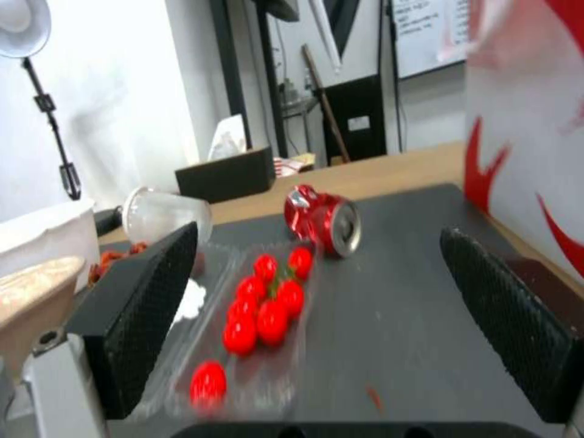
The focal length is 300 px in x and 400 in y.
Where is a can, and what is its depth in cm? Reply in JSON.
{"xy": [323, 218], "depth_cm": 36.9}
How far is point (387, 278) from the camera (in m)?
0.318
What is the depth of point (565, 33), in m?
0.211
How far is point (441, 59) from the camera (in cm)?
221.1
